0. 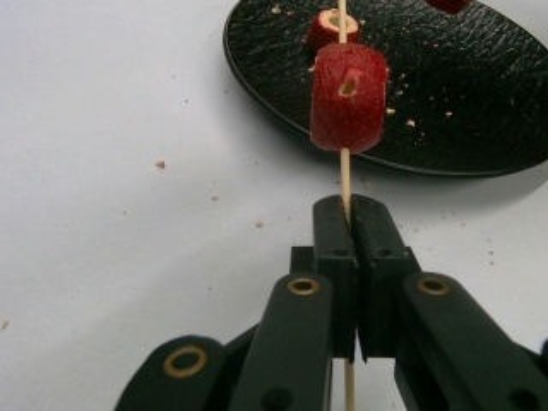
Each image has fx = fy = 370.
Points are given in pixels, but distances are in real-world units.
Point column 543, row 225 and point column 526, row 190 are 2.1 centimetres apart.
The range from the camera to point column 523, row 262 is 15.5 centimetres.
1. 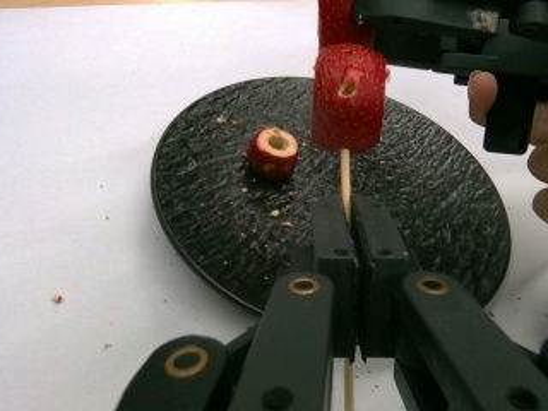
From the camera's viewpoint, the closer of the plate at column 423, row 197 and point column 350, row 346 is point column 350, row 346.
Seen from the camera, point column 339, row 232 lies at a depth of 8.7 centimetres.
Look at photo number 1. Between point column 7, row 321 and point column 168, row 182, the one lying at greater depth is point column 168, row 182.
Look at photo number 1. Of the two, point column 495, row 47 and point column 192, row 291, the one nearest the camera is point column 495, row 47.
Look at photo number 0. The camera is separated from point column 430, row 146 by 17.6 centimetres.
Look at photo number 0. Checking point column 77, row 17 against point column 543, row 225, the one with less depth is point column 543, row 225.
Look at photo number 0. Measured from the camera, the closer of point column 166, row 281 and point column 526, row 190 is point column 166, row 281.
